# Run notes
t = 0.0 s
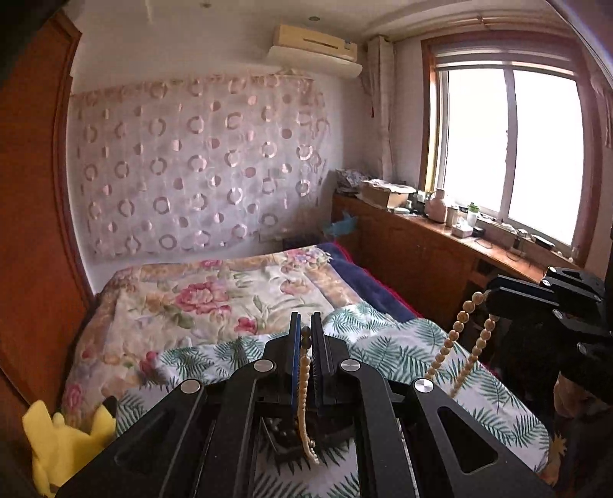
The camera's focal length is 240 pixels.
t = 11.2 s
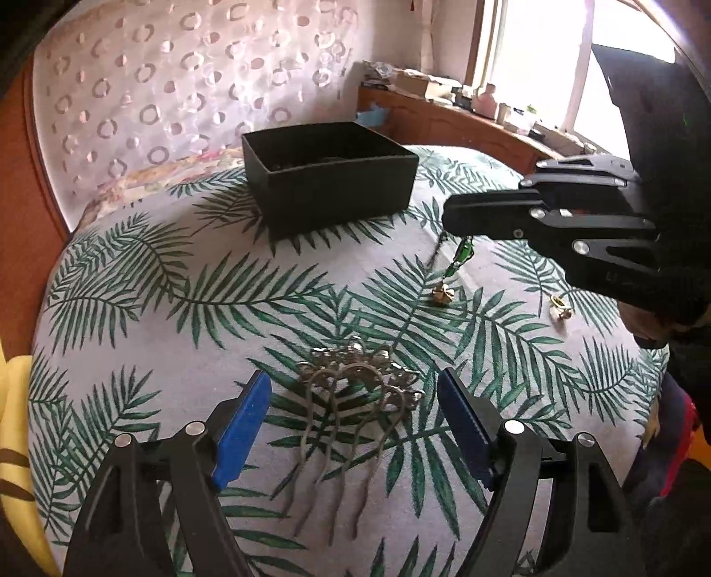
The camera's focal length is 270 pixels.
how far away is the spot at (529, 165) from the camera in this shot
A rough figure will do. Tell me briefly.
Somewhere near 3 feet.

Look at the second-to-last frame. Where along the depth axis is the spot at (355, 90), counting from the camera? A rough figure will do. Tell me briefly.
It's 6 feet away.

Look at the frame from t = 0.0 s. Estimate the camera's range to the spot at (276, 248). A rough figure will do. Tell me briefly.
It's roughly 7 feet from the lens.

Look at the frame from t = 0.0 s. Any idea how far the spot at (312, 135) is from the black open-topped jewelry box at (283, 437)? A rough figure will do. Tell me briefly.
It's about 7 feet.

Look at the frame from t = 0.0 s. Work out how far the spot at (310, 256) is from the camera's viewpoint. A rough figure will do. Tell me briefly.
Its depth is about 5 feet.

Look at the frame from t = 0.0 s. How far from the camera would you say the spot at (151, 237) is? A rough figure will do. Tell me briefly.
About 6 feet from the camera.

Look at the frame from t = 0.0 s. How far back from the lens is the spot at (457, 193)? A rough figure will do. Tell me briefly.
The camera is 5 feet from the spot at (457, 193).

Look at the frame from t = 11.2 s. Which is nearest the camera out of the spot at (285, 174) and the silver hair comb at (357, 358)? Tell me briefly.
It's the silver hair comb at (357, 358).

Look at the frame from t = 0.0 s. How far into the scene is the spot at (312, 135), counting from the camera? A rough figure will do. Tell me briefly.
It's about 6 feet away.

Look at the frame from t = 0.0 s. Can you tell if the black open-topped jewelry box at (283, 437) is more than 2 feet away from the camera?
No

